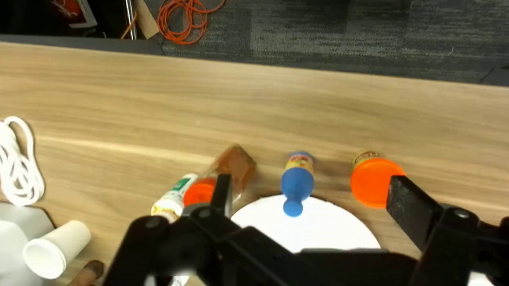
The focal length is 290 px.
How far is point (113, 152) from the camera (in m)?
0.399
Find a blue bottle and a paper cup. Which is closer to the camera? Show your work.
Blue bottle: at (297, 181), depth ≈ 27.6 cm
Paper cup: at (52, 250), depth ≈ 41.1 cm
Compare the depths: 27.6 < 41.1
Closer to the camera: blue bottle
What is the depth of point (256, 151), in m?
0.357
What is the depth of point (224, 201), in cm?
12.7
